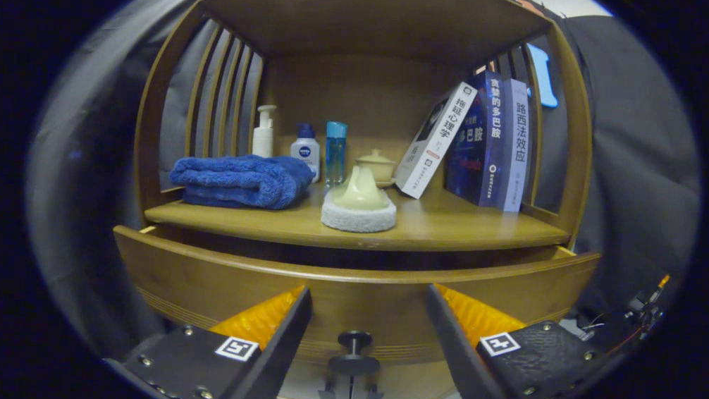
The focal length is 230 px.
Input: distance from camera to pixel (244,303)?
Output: ~143 millimetres
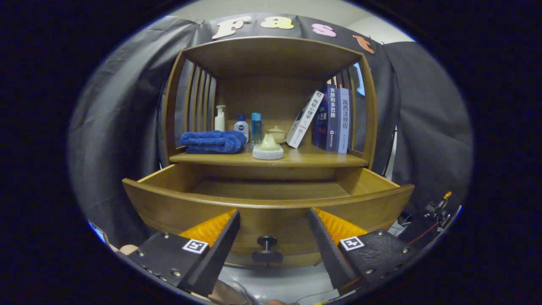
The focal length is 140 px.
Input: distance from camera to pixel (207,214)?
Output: ~139 millimetres
